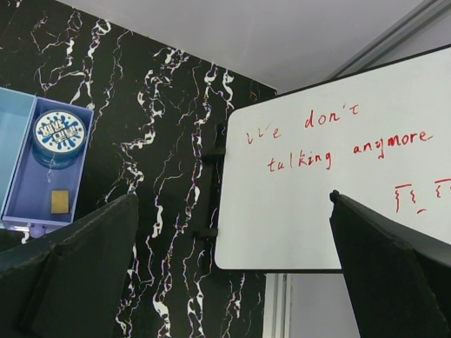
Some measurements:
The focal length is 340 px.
How far do I shift left or right to line up with the round blue tin near (59,131) in millimeters? -> 231 to the left
How far do I shift left or right to line up with the purple bin near (28,206) in millimeters? -> 282 to the left
How far do I shift left or right to line up with the whiteboard near (441,99) in millimeters? -> 268 to the right
fingertips to the whiteboard near (441,99), forward component along the gripper's axis only in millimeters? -> 254
How far does the hand need to go straight ahead to be even with the purple bin near (28,206) in millimeters? -> 167
